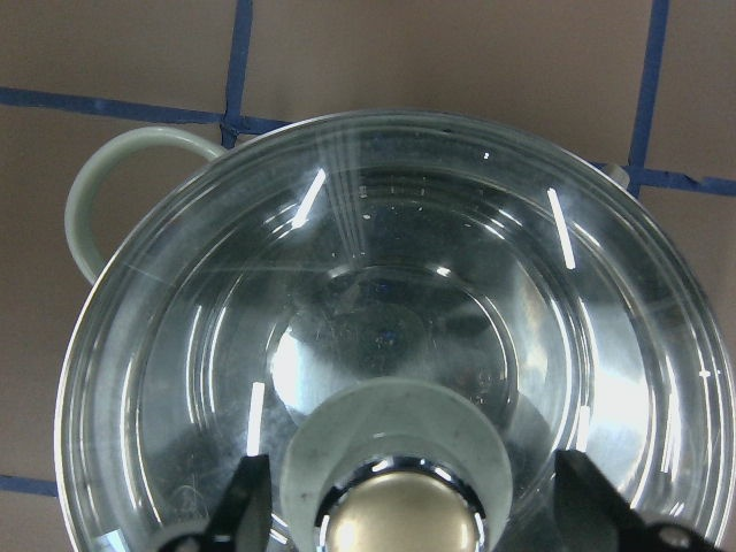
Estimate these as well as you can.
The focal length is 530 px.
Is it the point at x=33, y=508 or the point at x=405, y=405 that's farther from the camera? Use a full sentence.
Of the two, the point at x=33, y=508 and the point at x=405, y=405, the farther is the point at x=33, y=508.

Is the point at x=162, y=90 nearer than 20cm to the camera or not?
no

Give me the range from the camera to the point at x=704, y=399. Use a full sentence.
Seen from the camera, the point at x=704, y=399 lies at a depth of 18.8cm.

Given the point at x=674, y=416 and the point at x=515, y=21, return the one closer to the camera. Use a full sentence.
Of the point at x=674, y=416 and the point at x=515, y=21, nearest the camera position is the point at x=674, y=416.

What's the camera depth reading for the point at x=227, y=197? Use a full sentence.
The distance from the camera to the point at x=227, y=197 is 19.1cm.

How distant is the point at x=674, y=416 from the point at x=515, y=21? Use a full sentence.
Between the point at x=515, y=21 and the point at x=674, y=416, the distance is 23.5cm.

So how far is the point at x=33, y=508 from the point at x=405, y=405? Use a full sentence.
The vector from the point at x=33, y=508 to the point at x=405, y=405 has a length of 31.5cm.

